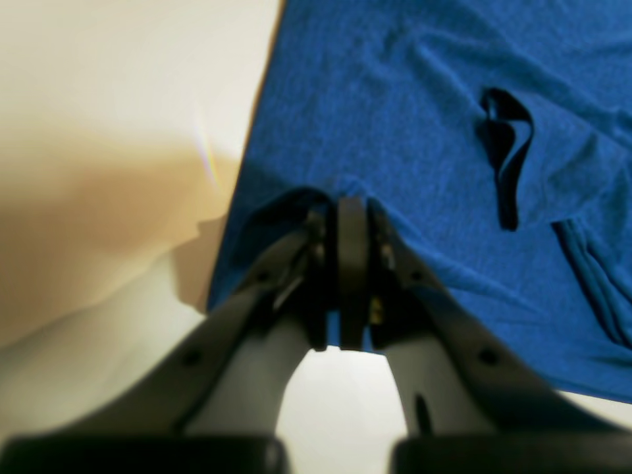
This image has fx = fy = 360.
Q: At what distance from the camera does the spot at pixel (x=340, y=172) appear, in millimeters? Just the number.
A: 178
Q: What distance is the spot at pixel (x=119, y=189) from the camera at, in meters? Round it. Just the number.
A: 0.15
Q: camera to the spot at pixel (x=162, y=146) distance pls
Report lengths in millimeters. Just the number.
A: 154
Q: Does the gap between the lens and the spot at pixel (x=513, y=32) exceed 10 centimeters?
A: Yes.
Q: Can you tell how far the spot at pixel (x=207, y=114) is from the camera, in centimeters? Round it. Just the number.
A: 16
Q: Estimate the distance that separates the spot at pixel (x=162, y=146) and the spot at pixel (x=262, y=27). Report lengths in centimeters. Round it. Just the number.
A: 7
